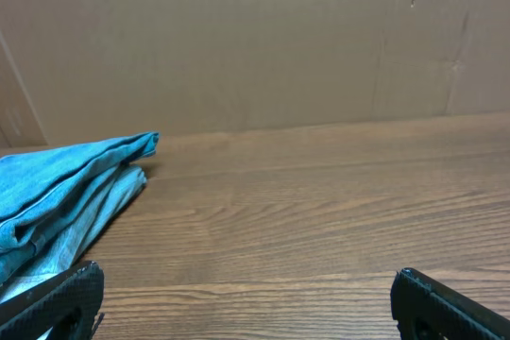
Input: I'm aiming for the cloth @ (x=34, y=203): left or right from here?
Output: Going by the photo, left.
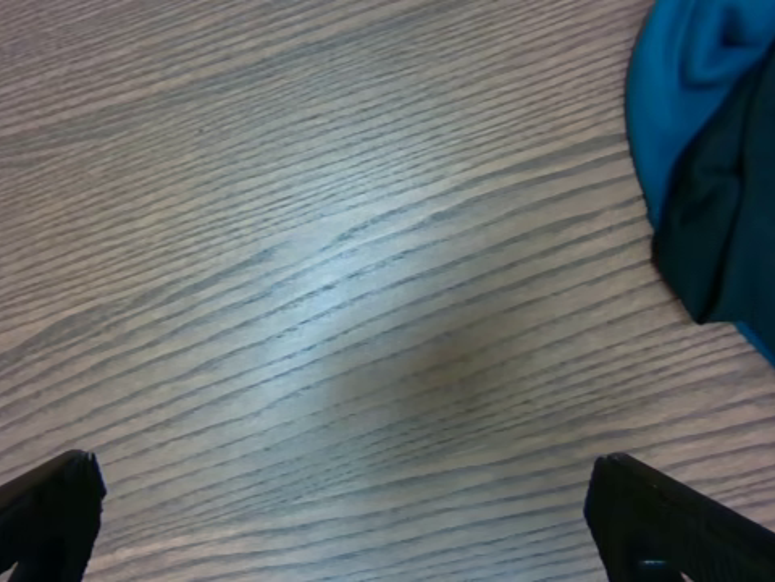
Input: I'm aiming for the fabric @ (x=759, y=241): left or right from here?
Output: Going by the photo, right.
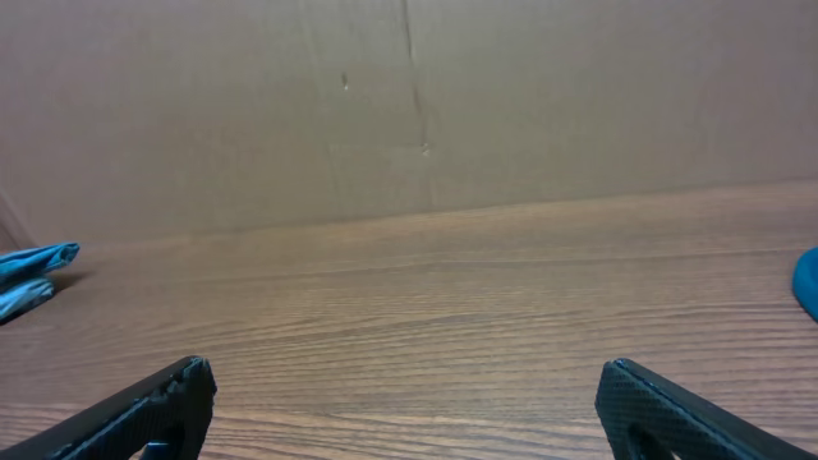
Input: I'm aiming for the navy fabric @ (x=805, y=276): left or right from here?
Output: Going by the photo, right.
